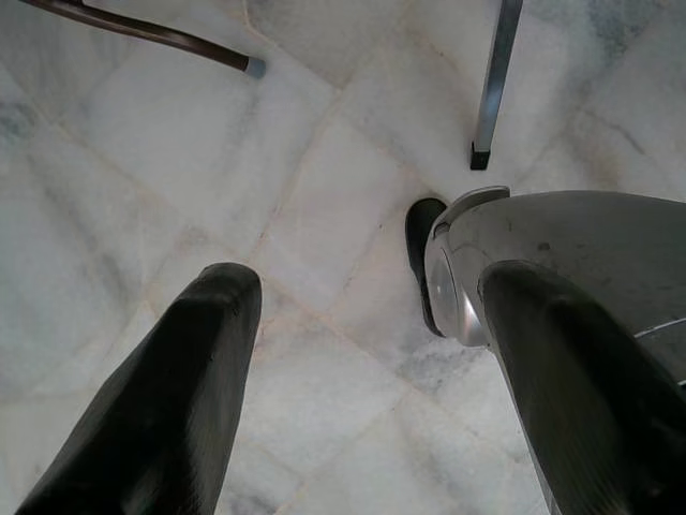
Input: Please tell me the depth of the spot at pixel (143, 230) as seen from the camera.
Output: 66.6 centimeters
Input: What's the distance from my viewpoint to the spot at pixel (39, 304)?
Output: 70.4 centimeters
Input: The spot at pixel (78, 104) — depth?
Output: 66.0 centimeters
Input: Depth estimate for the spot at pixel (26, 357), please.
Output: 71.7 centimeters
